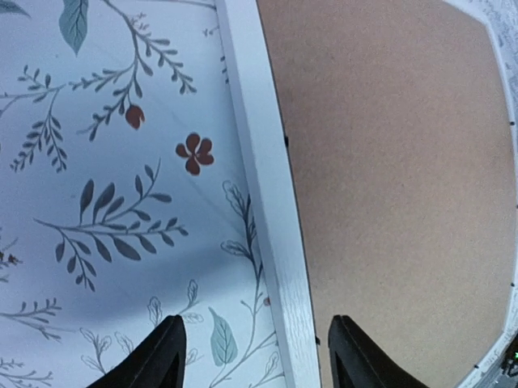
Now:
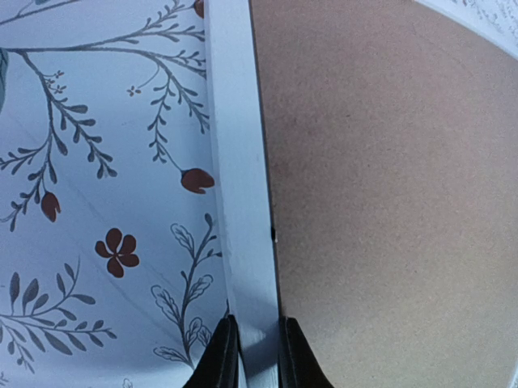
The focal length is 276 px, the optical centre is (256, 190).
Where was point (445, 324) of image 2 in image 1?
[445, 240]
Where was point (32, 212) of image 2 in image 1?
[115, 122]
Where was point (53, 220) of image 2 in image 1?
[136, 127]
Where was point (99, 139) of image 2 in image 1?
[181, 64]
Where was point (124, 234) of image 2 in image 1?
[202, 138]
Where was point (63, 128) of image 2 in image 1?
[148, 55]
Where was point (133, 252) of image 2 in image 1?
[209, 153]
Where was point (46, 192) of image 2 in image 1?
[131, 105]
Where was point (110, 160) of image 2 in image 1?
[191, 80]
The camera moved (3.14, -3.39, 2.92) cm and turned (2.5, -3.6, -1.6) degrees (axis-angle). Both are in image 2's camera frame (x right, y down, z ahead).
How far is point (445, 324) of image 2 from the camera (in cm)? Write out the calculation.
Same point in image 1: (445, 240)
Lens distortion: too large to triangulate
Depth ~ 12.7 cm
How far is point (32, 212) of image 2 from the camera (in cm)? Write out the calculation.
Same point in image 1: (115, 122)
Lens distortion: too large to triangulate
Depth ~ 7.9 cm
